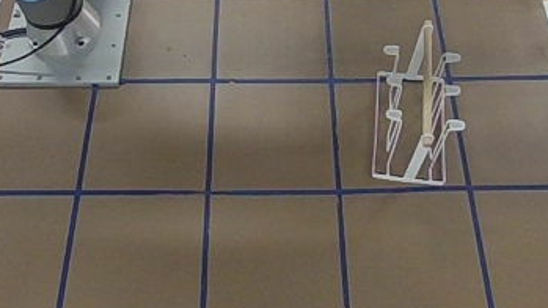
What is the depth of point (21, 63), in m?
1.182
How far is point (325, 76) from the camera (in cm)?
118.6
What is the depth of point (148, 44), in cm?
122.9
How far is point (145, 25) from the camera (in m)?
1.253
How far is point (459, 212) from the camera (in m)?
1.038
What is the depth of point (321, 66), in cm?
119.2
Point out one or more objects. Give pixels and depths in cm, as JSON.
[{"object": "white wire cup rack", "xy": [410, 112], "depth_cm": 113.8}]
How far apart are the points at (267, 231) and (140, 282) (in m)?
0.233
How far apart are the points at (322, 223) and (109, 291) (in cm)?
38.3
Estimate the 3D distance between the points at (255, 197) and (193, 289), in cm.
19.4
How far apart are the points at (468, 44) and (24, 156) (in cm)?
92.0
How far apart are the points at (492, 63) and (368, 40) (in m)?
0.257
